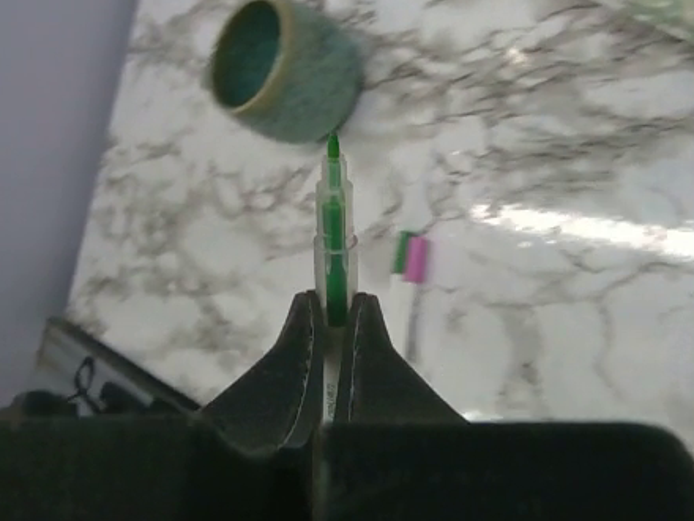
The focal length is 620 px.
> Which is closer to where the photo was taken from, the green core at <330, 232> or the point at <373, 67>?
green core at <330, 232>
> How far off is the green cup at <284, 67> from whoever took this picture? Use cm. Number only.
42
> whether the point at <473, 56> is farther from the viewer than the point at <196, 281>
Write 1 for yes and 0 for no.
0
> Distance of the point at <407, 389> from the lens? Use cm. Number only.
9
